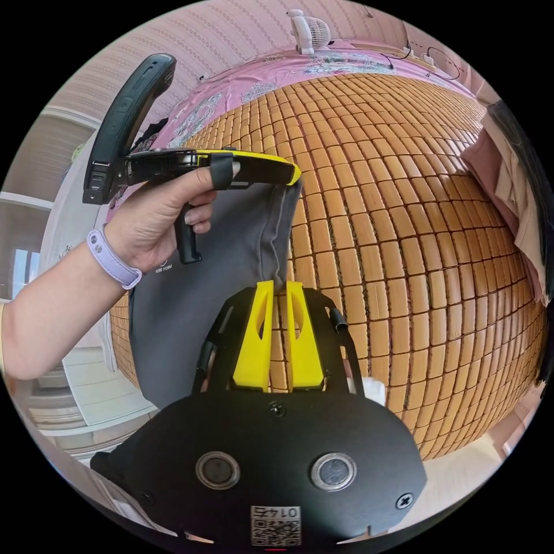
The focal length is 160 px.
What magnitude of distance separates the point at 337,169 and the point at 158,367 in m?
0.49

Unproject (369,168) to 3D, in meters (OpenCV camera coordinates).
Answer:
(0.113, -0.141, 0.151)

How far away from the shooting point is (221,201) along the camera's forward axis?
0.765 feet

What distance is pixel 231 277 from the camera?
0.21 meters

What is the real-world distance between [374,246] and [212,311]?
0.720 feet

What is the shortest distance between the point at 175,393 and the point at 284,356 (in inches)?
10.92

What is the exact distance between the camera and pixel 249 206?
20.9 cm

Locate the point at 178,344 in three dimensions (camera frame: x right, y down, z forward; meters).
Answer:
(-0.177, 0.110, 0.245)

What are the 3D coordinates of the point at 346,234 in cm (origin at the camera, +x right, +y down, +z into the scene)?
(7.3, -5.2, 15.8)

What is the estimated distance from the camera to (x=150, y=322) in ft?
0.97

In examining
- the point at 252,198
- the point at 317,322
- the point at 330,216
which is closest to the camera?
the point at 317,322

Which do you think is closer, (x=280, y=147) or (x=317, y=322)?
(x=317, y=322)

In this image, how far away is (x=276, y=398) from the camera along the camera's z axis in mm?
47

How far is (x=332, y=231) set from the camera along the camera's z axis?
0.535 feet

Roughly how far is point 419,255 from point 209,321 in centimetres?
27.4

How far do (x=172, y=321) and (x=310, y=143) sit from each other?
1.225 feet

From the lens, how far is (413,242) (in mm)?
128

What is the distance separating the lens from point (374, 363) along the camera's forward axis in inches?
5.36

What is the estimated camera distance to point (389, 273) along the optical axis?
13.8cm

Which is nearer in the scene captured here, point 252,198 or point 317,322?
point 317,322

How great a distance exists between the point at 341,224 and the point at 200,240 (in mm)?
213

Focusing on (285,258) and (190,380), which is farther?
(190,380)

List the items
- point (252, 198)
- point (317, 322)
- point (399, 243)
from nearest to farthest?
point (317, 322), point (399, 243), point (252, 198)
